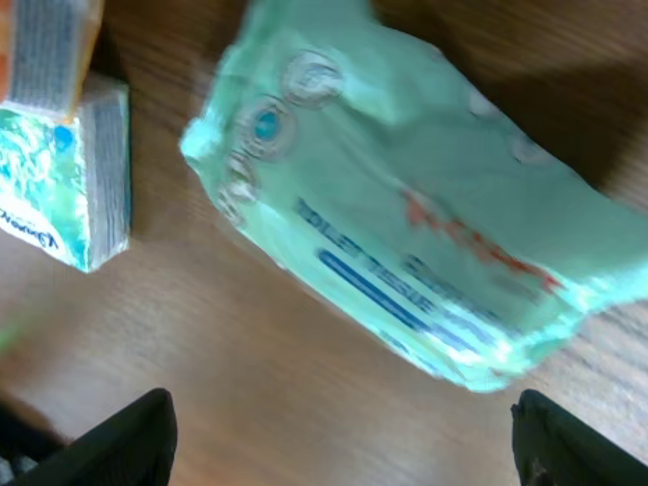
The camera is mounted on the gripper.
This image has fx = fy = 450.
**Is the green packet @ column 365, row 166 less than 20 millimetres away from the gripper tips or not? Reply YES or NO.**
NO

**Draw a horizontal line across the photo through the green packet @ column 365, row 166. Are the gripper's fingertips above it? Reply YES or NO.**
NO

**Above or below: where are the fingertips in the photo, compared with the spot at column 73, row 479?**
above

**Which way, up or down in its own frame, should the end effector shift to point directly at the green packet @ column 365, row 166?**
up

